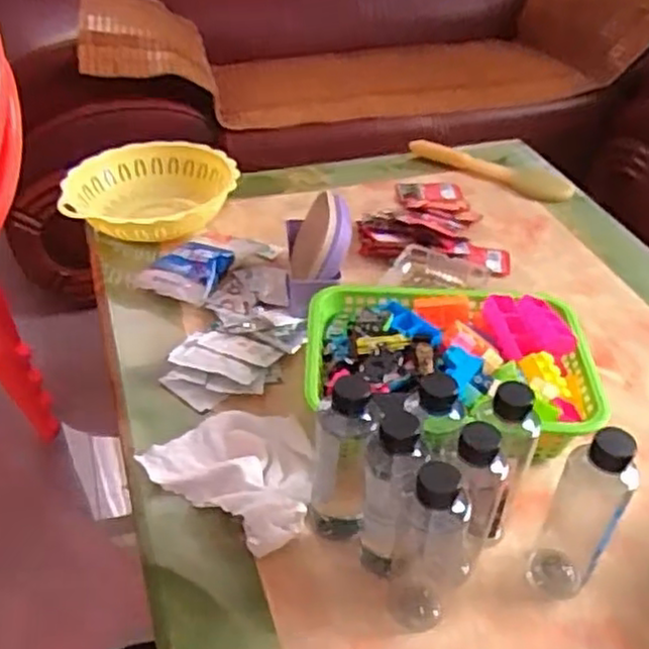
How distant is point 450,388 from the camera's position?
1.916 ft

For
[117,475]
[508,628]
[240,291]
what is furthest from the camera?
[117,475]

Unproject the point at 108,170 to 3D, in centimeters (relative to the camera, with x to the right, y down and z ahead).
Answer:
(-33.0, -23.5, 111.8)

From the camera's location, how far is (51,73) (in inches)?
58.10

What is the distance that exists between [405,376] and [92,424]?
81.1 centimetres

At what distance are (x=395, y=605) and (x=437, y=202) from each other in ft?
2.279

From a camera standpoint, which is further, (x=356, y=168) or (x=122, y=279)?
(x=356, y=168)

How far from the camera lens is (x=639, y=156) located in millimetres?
1688

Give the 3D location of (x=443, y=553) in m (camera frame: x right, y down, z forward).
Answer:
(0.109, 0.210, 0.655)

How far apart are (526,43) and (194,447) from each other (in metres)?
1.813

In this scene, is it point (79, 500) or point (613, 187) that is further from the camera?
point (613, 187)

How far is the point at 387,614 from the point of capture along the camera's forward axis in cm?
61.4

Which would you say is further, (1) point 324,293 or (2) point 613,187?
(2) point 613,187

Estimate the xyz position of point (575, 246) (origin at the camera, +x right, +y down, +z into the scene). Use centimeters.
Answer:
(36.7, -11.2, 108.2)

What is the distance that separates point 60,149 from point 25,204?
138 mm

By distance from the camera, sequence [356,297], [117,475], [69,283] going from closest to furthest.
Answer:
[356,297]
[117,475]
[69,283]

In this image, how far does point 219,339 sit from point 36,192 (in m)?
0.812

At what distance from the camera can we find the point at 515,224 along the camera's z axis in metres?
1.127

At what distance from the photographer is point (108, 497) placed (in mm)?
1366

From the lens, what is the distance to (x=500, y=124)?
1.719 meters

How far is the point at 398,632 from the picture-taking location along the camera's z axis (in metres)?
0.601

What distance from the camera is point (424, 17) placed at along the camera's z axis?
6.962 ft

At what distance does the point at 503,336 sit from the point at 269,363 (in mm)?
265
